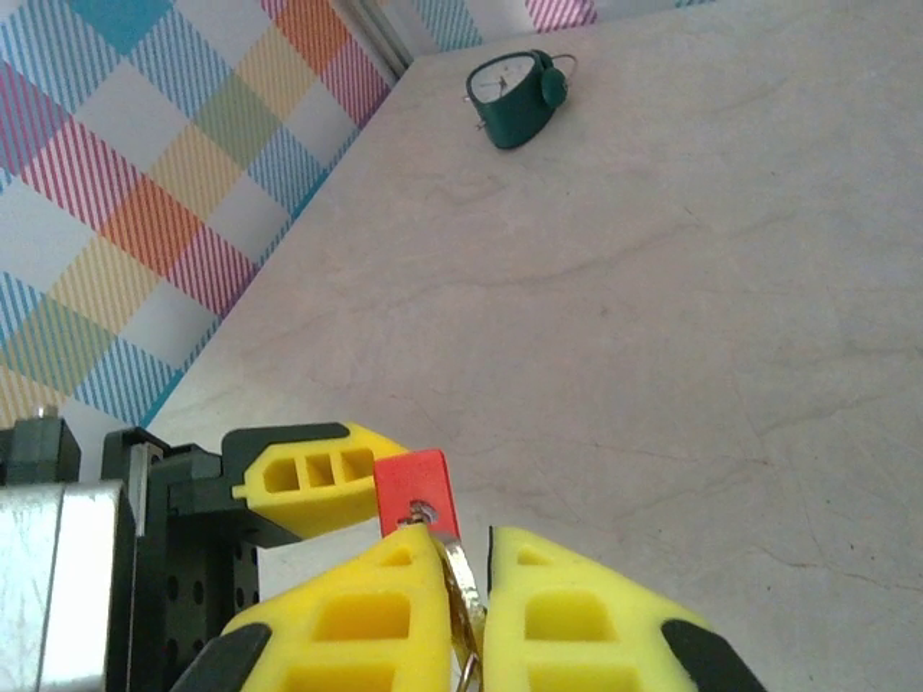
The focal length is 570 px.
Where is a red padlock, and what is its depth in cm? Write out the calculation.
Location: (411, 482)
Edges: (378, 502), (450, 492)
Span in the image = √((450 − 378)² + (502 − 492)²) = 73 px
Real span ≈ 2.0 cm
Depth = focal length × real span ÷ span in the image = 570 × 2.0 ÷ 73 = 15.6 cm
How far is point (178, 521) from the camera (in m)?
0.164
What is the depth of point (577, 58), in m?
0.606
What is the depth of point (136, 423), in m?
0.714
